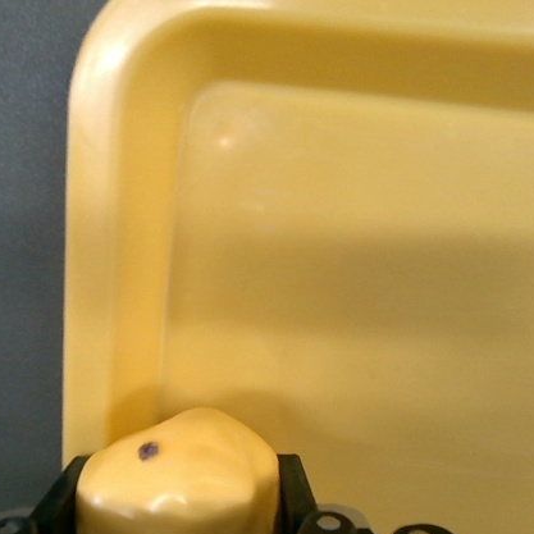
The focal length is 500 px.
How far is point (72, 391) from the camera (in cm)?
14.4
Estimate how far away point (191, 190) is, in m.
0.152
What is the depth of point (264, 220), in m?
0.154
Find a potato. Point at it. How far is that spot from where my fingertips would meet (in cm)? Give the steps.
Where the fingertips would meet: pixel (186, 500), depth ~ 16.4 cm
Potato: pixel (178, 506), depth ~ 11.5 cm
Ahead = object depth - fingertip depth = 11.5 - 16.4 = -4.9 cm
Right of the fingertips ~ 0.1 cm
Down from the fingertips ~ -1.7 cm
Straight-line distance = sqrt(ahead**2 + right**2 + down**2) = sqrt((-4.9)**2 + 0.1**2 + (-1.7)**2) = 5.2 cm
